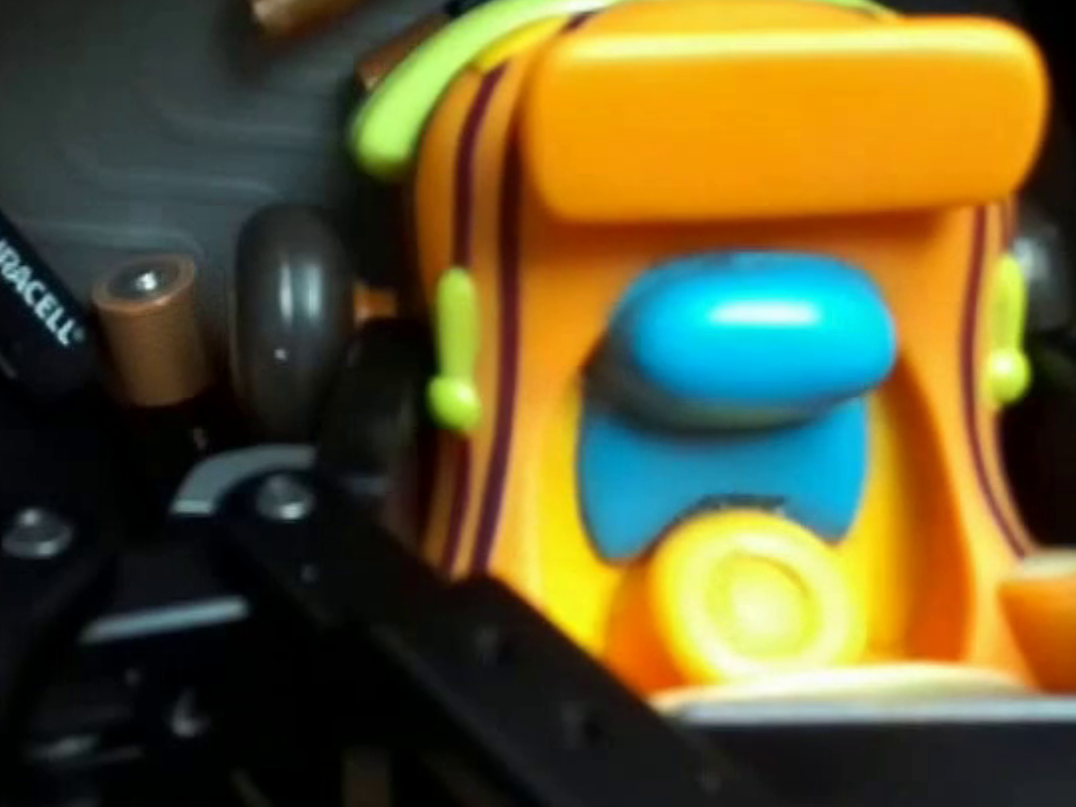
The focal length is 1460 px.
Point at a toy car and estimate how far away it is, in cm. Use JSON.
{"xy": [711, 152], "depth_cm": 13.1}
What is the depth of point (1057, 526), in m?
0.164
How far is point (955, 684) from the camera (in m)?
0.131
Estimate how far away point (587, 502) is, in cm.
14.2
